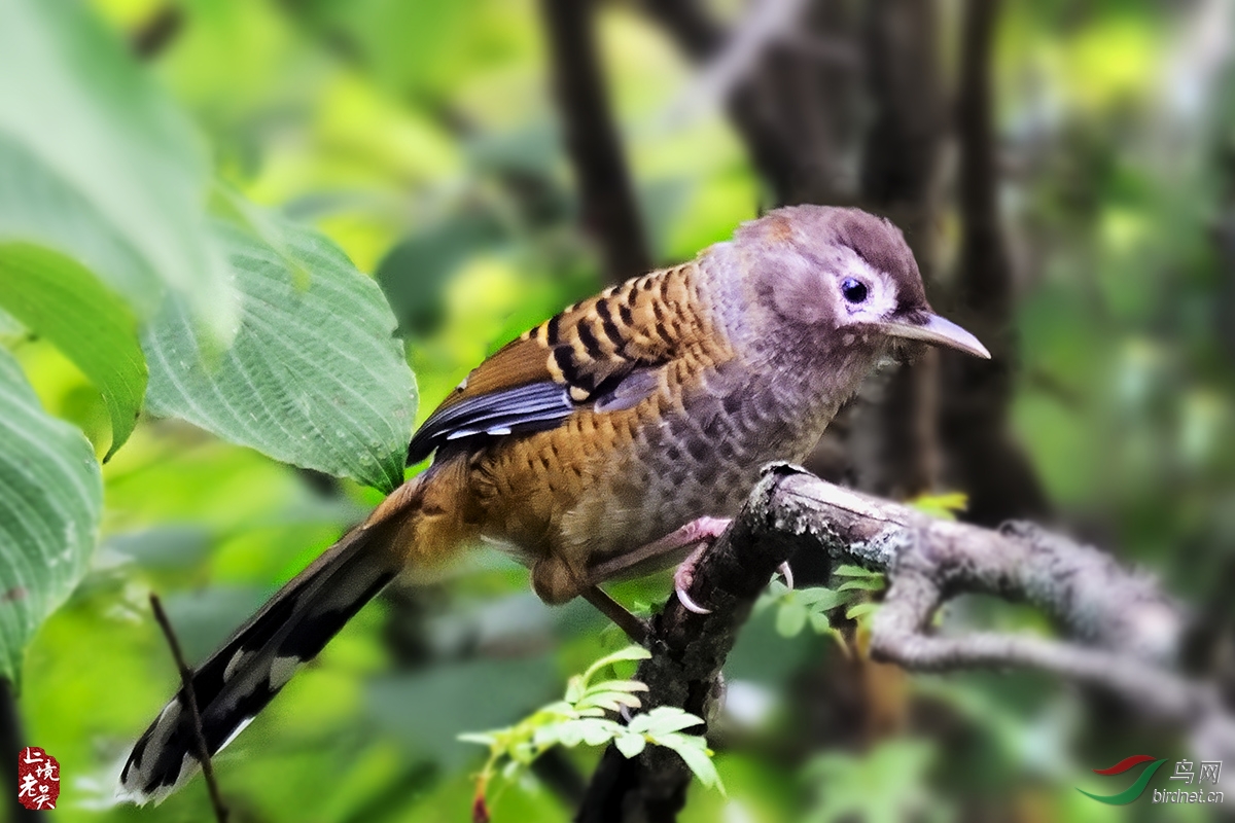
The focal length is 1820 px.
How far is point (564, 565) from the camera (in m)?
0.450
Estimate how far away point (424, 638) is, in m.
0.548
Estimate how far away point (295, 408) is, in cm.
37.9
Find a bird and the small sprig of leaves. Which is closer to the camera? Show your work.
Bird: at (599, 445), depth ≈ 44.2 cm
Small sprig of leaves: at (823, 602), depth ≈ 40.0 cm
Depths: 40.0 < 44.2
Answer: small sprig of leaves
